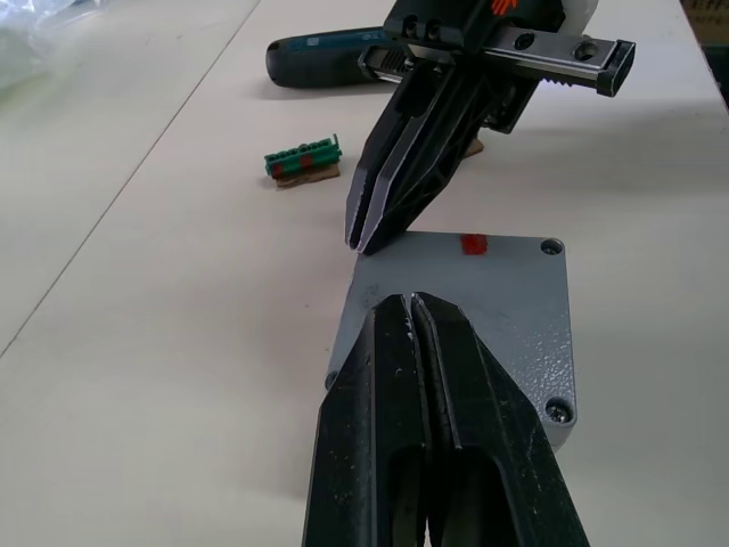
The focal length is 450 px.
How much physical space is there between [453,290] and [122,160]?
28.9 cm

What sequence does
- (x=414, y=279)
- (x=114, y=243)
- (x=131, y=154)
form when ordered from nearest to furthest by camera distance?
(x=414, y=279) < (x=114, y=243) < (x=131, y=154)

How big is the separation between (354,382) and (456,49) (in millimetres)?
130

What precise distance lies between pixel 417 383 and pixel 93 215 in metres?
0.302

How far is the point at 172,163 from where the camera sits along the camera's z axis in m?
0.319

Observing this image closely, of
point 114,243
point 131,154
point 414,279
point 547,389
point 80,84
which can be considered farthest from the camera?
point 80,84

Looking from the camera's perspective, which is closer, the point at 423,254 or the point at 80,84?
the point at 423,254

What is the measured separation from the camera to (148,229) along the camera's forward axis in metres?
0.281

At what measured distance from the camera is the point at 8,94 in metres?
0.410

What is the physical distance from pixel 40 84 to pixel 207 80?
0.173 metres

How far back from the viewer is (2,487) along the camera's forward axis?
0.196m

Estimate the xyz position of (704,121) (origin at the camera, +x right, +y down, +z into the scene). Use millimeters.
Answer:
(215, -96, 280)

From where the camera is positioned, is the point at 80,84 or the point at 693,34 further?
the point at 80,84

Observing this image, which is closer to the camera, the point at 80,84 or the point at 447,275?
the point at 447,275

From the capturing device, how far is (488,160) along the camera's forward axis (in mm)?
280

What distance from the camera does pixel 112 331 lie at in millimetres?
239

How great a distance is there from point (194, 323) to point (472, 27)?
18.6cm

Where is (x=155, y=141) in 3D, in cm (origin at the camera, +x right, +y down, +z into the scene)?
(-15.9, -9.9, 33.7)

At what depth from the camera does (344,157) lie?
0.980 feet

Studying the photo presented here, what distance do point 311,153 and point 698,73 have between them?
0.277 m

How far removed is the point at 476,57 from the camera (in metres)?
0.153

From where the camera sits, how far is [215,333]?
0.750ft

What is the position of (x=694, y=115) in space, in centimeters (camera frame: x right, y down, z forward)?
(21.1, -10.1, 28.4)
